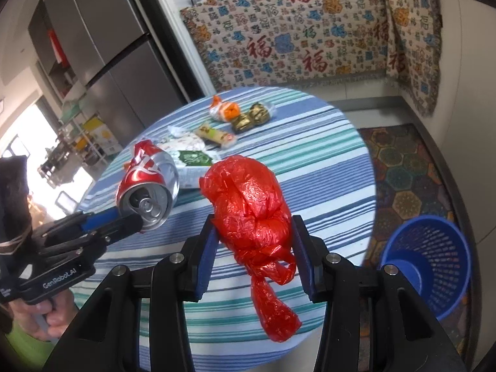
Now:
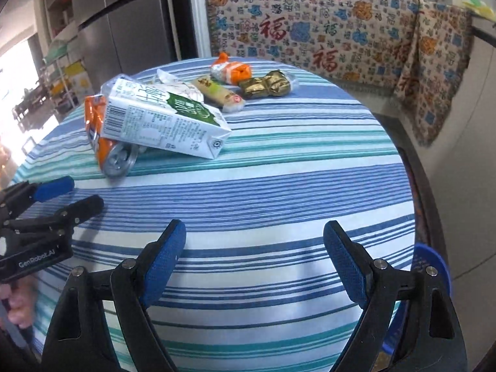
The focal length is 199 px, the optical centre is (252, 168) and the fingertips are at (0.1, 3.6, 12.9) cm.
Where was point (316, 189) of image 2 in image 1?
[289, 192]
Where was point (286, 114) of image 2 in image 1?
[269, 138]
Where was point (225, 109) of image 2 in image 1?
[223, 147]
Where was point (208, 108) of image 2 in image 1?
[207, 153]
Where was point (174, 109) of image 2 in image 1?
[184, 163]
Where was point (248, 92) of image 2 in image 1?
[238, 128]
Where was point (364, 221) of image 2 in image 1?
[324, 209]
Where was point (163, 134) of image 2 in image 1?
[180, 179]
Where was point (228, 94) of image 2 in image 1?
[222, 136]
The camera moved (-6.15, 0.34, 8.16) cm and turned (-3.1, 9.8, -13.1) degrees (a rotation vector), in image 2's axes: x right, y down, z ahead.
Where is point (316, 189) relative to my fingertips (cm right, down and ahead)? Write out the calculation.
Match in image 1: (289, 192)
Lens distortion: small
With the camera's turn undone = (289, 192) rotated by (3.1, -9.8, 13.1) degrees = (250, 185)
Shift in x = 250 - 316 = -66 px
Pixels from centre = 250 - 252 = -2 px
Depth = (focal length * move right - pixels from centre * move ahead) / shift = (199 * (-6.15) - (-2) * 8.16) / (-66) = (-1223.85 - (-16.32)) / (-66) = -1207.53 / (-66) = 18.3 cm
Right of the camera: about 6.1 cm
Down from the camera: about 2.0 cm
From the fingertips = (right, down, depth) - fingertips = (6.1, 2.0, 18.3) - (0.1, 3.6, 12.9) = (6.0, -1.6, 5.4) cm
Between the fingers? no
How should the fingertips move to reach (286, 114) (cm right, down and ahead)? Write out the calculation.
Match in image 1: (269, 138)
Lens distortion: small
With the camera's turn undone = (269, 138) rotated by (3.1, -9.8, 13.1) degrees = (243, 128)
Shift in x = 243 - 286 = -43 px
Pixels from centre = 243 - 252 = -9 px
Depth = (focal length * move right - pixels from centre * move ahead) / shift = (199 * (-6.15) - (-9) * 8.16) / (-43) = (-1223.85 - (-73.44)) / (-43) = -1150.41 / (-43) = 26.8 cm
Right of the camera: about 4.7 cm
Down from the camera: about -7.6 cm
From the fingertips = (right, down, depth) - fingertips = (4.7, -7.6, 26.8) - (0.1, 3.6, 12.9) = (4.6, -11.2, 13.9) cm
Between the fingers? no
